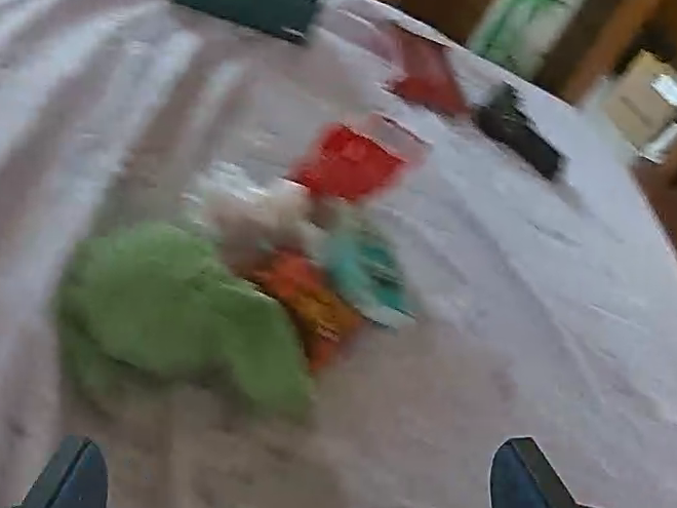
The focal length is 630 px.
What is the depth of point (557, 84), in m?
1.084
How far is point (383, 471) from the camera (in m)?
0.319
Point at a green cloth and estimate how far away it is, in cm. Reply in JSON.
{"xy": [148, 298], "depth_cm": 26.9}
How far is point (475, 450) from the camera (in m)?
0.352
